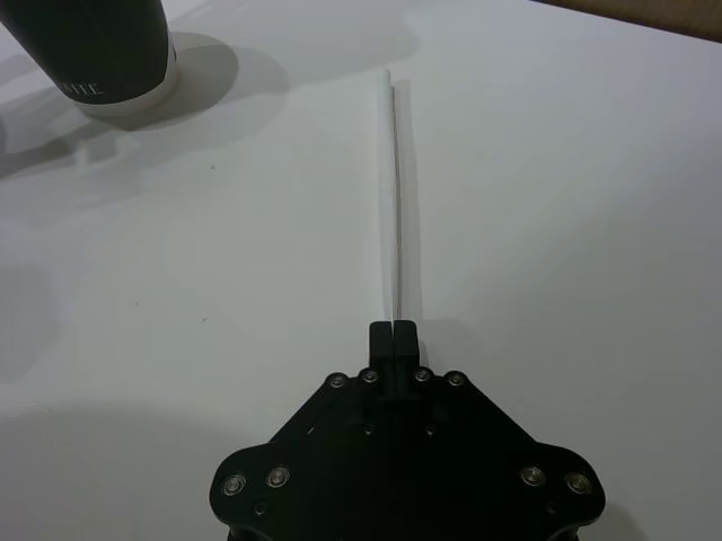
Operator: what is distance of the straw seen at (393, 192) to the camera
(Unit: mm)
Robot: 221 mm
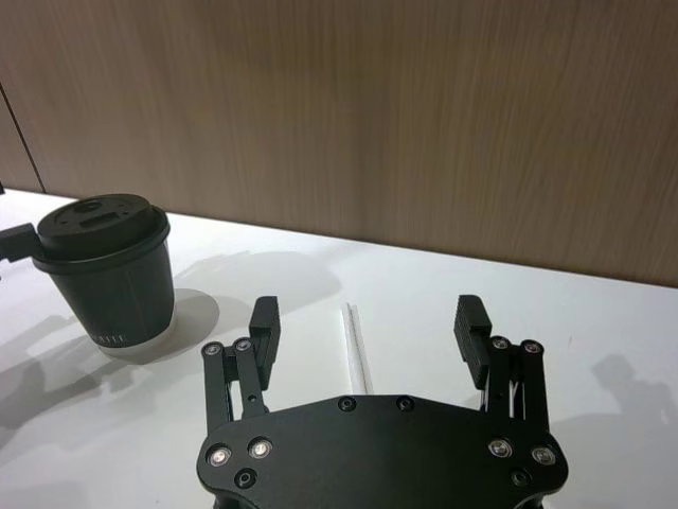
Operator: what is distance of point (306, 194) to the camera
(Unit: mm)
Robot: 450 mm
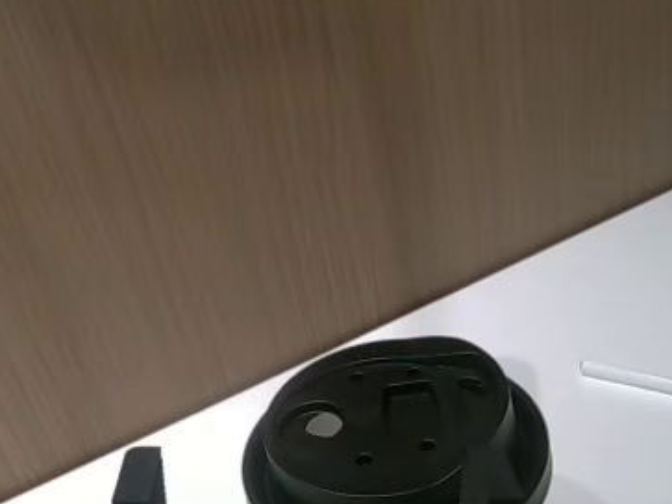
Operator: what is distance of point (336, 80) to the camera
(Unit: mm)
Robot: 389 mm
